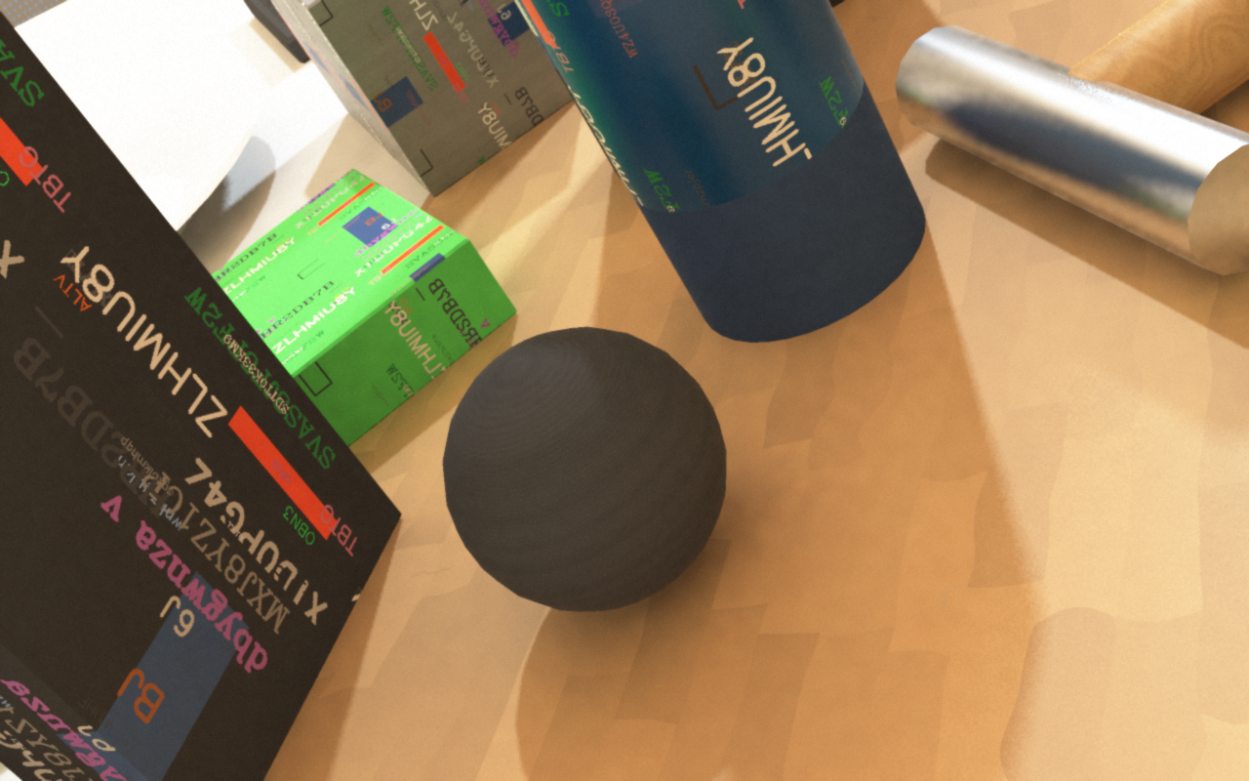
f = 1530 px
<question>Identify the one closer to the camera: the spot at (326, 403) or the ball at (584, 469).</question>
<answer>The ball at (584, 469)</answer>
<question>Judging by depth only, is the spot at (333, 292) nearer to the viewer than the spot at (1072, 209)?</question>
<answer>No</answer>
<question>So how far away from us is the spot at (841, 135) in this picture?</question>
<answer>About 13.2 inches</answer>
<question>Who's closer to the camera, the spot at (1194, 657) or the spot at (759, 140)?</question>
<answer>The spot at (1194, 657)</answer>
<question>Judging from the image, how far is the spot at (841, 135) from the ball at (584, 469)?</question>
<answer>About 4.2 inches</answer>
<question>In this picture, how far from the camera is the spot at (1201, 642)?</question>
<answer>About 9.5 inches</answer>
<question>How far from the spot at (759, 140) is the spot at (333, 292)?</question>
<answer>About 6.1 inches</answer>
